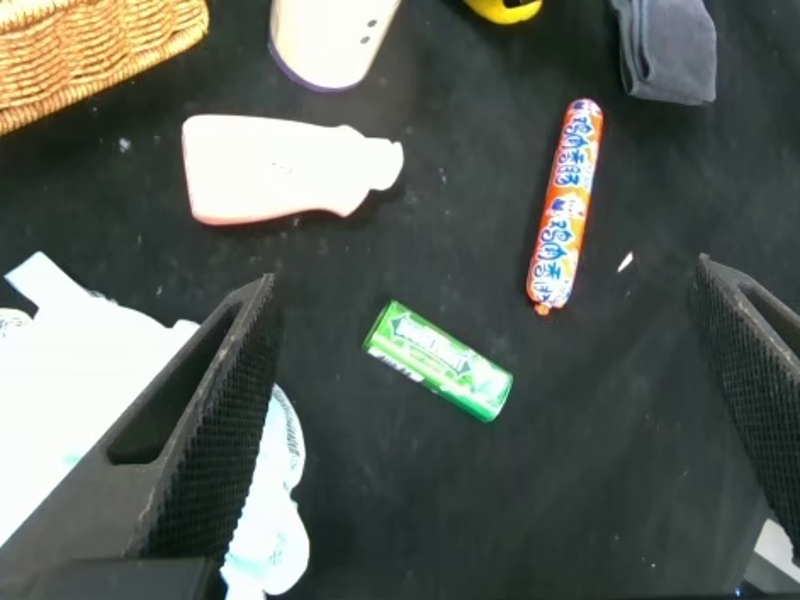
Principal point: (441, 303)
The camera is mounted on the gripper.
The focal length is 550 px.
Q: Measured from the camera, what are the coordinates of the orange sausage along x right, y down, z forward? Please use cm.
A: [7.9, -6.5, 35.2]
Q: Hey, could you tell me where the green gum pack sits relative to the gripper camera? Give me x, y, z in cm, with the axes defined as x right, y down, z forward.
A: [-0.1, 2.9, 29.0]
